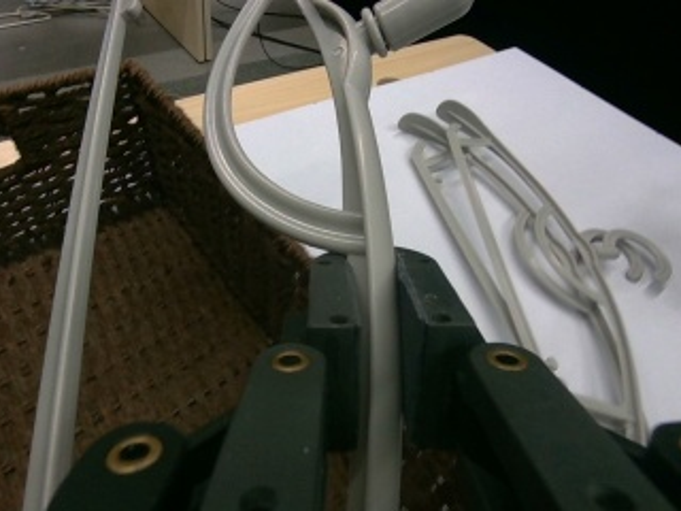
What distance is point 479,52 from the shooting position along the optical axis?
745 mm

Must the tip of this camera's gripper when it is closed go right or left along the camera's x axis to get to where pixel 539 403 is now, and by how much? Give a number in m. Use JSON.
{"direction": "right", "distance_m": 0.018}

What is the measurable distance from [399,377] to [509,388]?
0.029 m

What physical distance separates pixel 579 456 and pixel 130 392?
286mm

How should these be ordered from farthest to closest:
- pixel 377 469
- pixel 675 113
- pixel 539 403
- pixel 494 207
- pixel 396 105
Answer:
1. pixel 675 113
2. pixel 396 105
3. pixel 494 207
4. pixel 377 469
5. pixel 539 403

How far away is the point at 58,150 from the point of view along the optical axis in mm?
311

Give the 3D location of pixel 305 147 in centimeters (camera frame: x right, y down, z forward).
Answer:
(-3.7, -11.1, 47.6)

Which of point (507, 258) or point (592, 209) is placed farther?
point (592, 209)

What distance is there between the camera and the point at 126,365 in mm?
293

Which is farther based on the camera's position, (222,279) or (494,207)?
(494,207)

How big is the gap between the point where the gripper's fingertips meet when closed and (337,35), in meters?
0.099

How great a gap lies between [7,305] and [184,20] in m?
1.754

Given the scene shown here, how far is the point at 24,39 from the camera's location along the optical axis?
166.0 centimetres

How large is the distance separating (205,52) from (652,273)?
1.742 m

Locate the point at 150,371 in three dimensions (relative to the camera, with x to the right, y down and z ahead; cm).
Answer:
(-12.3, 7.5, 29.3)

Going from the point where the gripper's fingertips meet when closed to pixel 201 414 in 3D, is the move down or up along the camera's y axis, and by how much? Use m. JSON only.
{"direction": "down", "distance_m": 0.091}

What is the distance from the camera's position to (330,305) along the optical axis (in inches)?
3.28

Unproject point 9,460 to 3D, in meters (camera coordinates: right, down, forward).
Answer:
(-0.182, 0.113, 0.247)

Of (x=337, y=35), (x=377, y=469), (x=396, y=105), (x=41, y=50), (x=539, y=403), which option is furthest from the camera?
(x=41, y=50)

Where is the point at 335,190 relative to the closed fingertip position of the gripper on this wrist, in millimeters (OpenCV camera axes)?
(-13, -69, 329)

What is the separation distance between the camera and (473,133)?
1.710ft

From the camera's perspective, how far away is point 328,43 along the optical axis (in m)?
0.162

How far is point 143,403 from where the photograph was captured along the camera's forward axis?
279 millimetres

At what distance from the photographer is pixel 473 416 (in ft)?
0.229

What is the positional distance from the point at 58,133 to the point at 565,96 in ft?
2.091

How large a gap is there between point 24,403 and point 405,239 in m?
0.305

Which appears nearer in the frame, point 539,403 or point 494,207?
point 539,403
